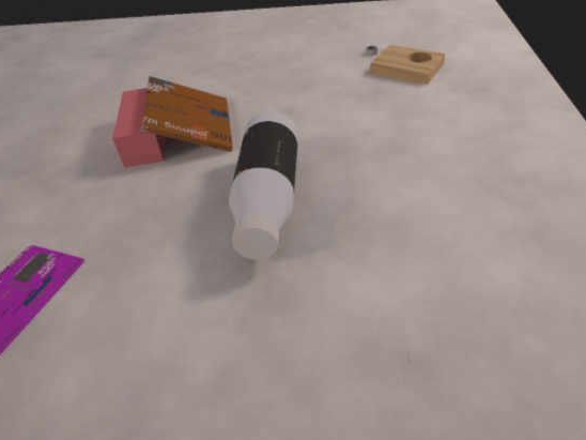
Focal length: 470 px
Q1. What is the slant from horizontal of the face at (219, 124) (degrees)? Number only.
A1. 27

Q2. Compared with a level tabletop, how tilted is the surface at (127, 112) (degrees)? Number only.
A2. 0

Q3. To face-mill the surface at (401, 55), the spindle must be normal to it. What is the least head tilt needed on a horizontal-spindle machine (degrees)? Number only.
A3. 89

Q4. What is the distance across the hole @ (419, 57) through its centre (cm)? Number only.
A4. 2.6

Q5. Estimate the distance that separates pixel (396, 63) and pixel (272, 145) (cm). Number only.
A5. 22.6

